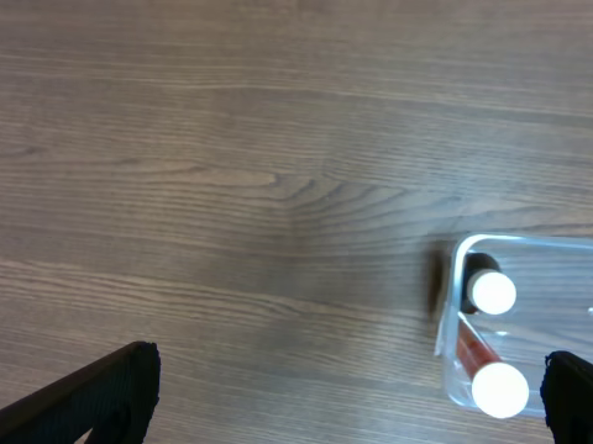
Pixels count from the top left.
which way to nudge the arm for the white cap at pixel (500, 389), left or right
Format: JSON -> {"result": "right"}
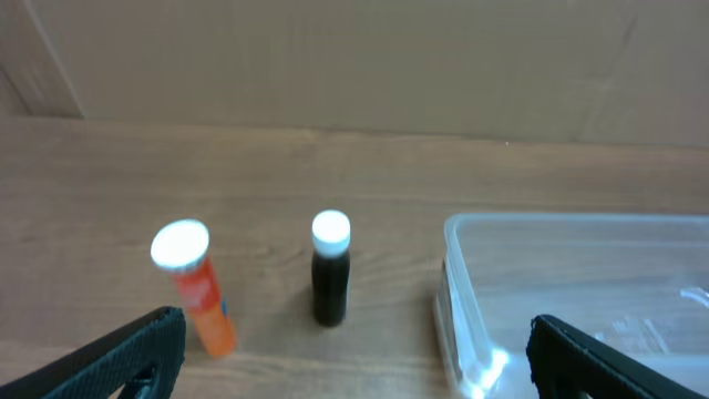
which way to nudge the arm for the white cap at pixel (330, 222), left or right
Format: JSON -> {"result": "left"}
